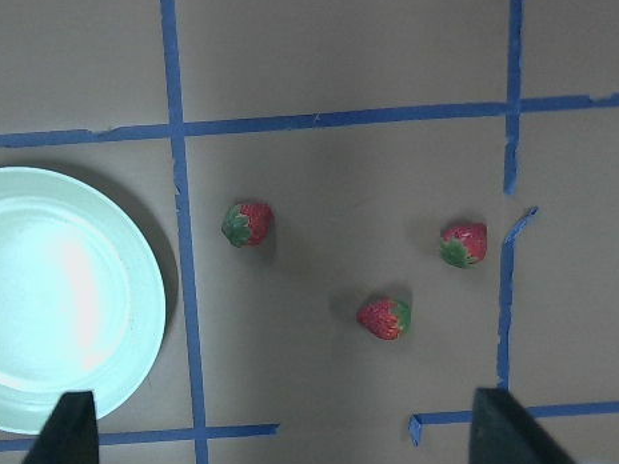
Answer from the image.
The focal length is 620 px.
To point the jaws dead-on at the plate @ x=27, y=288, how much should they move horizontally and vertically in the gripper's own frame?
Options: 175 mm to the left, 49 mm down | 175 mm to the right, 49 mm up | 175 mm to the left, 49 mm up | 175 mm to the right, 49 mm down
175 mm to the left, 49 mm down
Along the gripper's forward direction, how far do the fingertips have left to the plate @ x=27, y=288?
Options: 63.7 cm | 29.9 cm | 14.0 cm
29.9 cm
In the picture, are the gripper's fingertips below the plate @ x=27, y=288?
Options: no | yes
yes
